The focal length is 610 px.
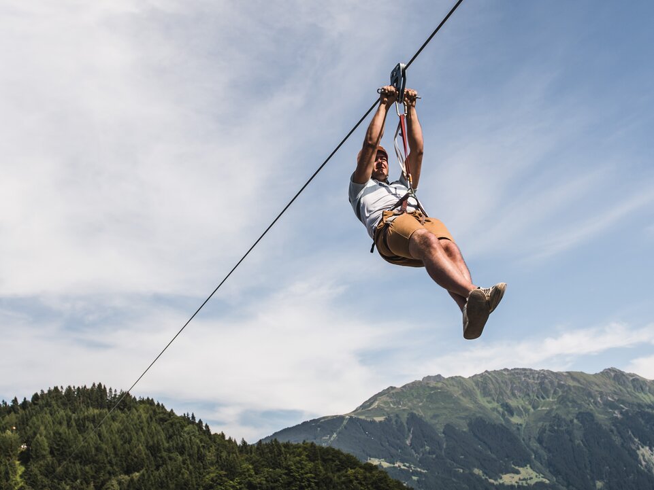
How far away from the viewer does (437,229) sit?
5852 millimetres

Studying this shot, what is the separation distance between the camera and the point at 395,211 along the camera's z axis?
6191 millimetres

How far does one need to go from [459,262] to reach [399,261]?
0.89 meters

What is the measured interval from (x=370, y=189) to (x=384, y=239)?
0.71 meters

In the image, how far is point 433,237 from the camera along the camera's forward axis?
5523mm

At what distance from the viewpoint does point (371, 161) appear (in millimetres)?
6320

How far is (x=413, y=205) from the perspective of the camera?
246 inches

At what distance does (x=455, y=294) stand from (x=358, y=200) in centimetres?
163

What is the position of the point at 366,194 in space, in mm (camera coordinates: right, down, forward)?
(423, -547, 6535)

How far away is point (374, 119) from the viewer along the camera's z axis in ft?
20.2

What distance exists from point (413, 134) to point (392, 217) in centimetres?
116

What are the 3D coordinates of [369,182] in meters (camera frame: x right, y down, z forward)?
(0.47, -0.68, 6.62)

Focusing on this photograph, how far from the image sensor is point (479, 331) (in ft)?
16.8

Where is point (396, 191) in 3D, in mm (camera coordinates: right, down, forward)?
(749, -580, 6582)

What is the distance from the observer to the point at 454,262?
18.2 ft

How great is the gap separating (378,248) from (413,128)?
142 cm

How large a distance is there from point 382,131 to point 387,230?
3.30 ft

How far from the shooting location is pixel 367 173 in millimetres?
6410
